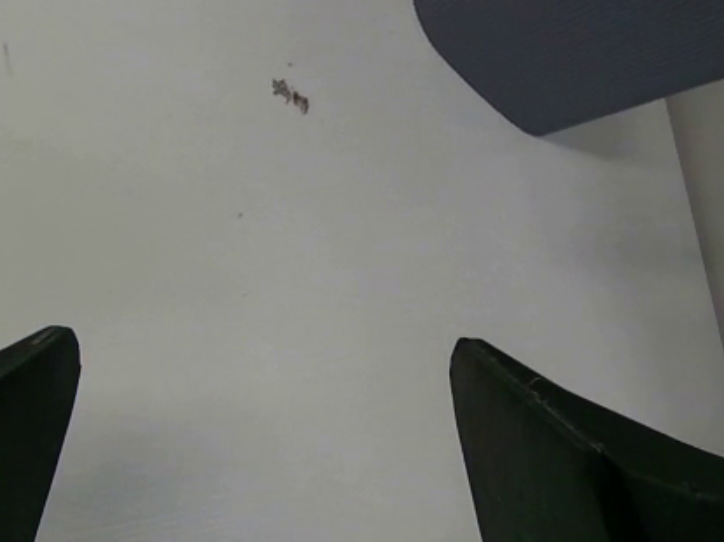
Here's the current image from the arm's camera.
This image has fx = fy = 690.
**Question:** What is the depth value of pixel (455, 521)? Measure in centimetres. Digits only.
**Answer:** 45.2

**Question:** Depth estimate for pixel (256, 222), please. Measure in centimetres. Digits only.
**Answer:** 39.2

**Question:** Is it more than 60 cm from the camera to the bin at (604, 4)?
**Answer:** no

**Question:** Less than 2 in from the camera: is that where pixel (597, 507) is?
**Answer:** no

